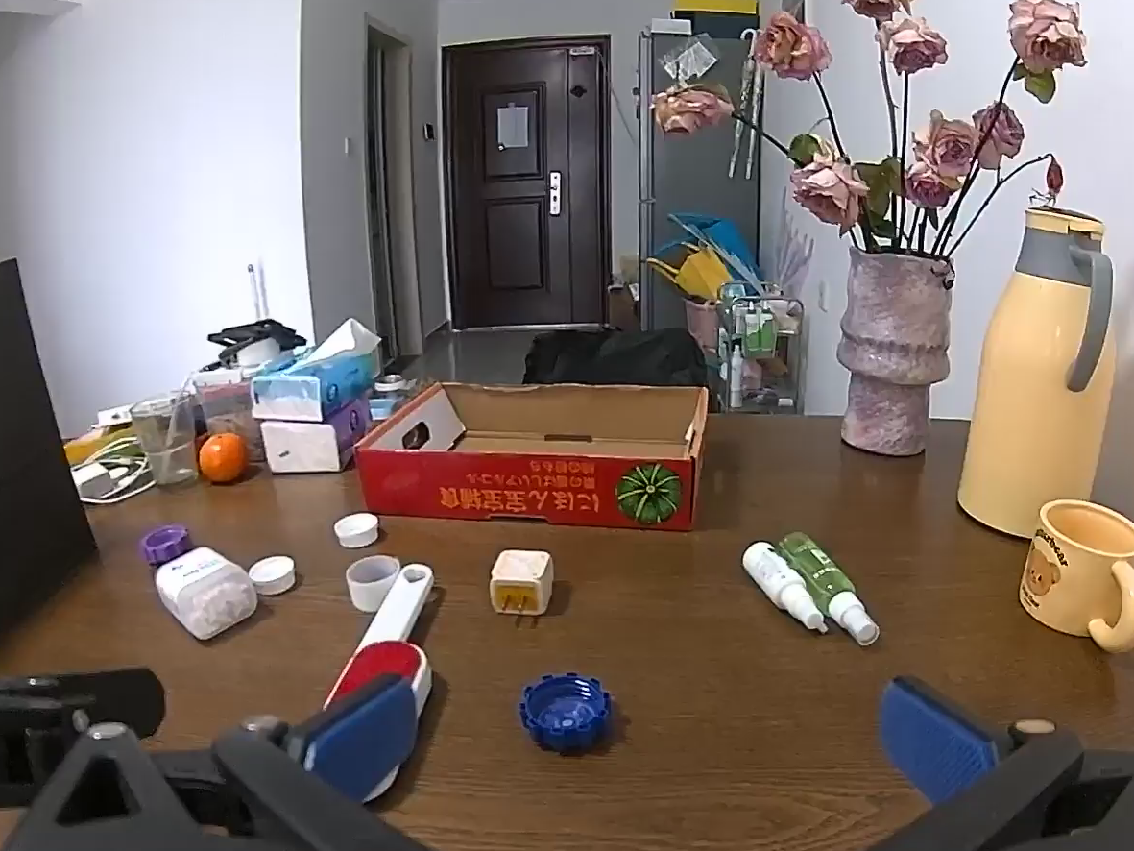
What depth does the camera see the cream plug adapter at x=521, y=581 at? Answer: I'd say 525 millimeters.
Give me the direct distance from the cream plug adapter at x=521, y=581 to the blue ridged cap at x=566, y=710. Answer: I get 123 millimeters.
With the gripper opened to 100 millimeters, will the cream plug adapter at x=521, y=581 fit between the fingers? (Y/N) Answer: Y
